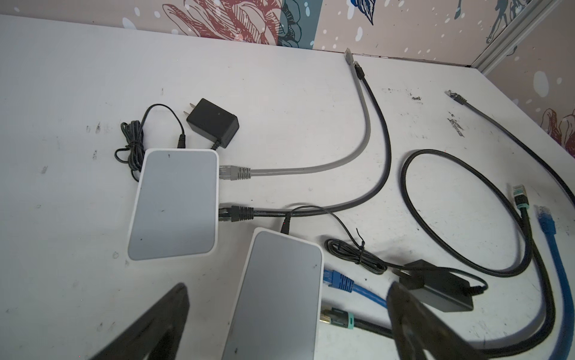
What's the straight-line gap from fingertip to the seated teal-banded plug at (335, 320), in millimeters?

Roughly 108 millimeters

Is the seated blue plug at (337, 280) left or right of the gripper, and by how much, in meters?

0.050 meters to the right

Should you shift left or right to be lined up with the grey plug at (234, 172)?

Left

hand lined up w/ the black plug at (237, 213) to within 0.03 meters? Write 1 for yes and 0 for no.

0

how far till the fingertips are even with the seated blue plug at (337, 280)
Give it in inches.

Roughly 2.6 inches

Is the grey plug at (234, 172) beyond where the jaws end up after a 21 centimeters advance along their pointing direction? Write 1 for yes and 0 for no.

0

